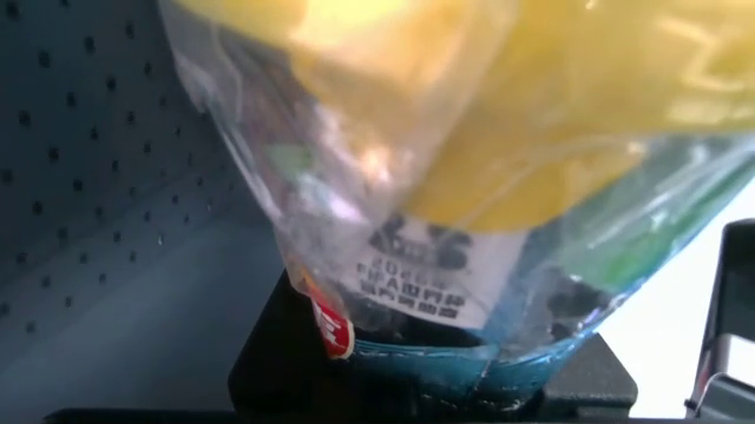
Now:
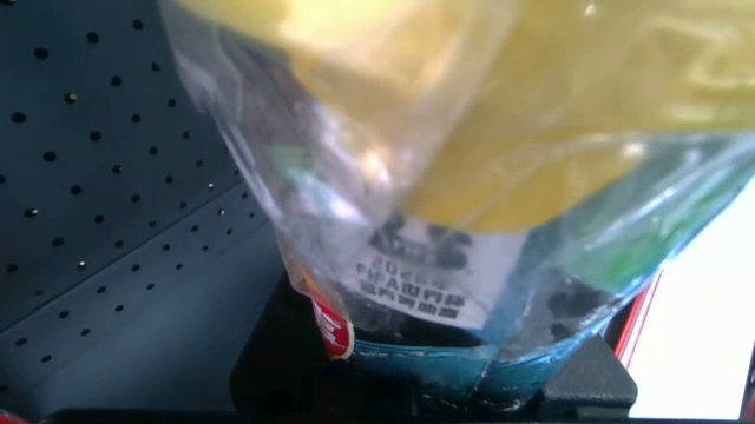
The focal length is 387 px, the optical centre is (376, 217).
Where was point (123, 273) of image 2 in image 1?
[69, 265]
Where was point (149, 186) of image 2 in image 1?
[92, 172]
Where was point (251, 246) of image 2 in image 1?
[211, 234]
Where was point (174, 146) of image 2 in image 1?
[117, 129]
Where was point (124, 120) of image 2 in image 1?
[58, 101]
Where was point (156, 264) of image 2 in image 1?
[106, 254]
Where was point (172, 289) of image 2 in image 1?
[127, 280]
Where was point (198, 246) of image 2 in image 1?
[153, 235]
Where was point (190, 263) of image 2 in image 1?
[145, 252]
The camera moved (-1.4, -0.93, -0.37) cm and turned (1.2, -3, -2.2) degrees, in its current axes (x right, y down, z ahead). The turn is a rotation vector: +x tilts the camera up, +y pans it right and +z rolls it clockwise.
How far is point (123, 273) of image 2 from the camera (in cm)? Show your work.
Match in image 1: (69, 265)
Lens distortion: small
Corrected for the turn = (69, 265) rotated by (-1.2, 3, 2.2) degrees = (98, 260)
Shift in x = 98 - 123 = -25 px
Pixels from centre = 98 - 376 = -278 px
Depth = (focal length * move right - pixels from centre * move ahead) / shift = (387 * (-1.4) - (-278) * (-0.37)) / (-25) = (-541.8 - 102.86) / (-25) = -644.66 / (-25) = 25.8 cm
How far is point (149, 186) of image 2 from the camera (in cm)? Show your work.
Match in image 1: (92, 172)
Lens distortion: small
Corrected for the turn = (92, 172) rotated by (-1.2, 3, 2.2) degrees = (124, 172)
Shift in x = 124 - 149 = -25 px
Pixels from centre = 124 - 376 = -252 px
Depth = (focal length * move right - pixels from centre * move ahead) / shift = (387 * (-1.4) - (-252) * (-0.37)) / (-25) = (-541.8 - 93.24) / (-25) = -635.04 / (-25) = 25.4 cm
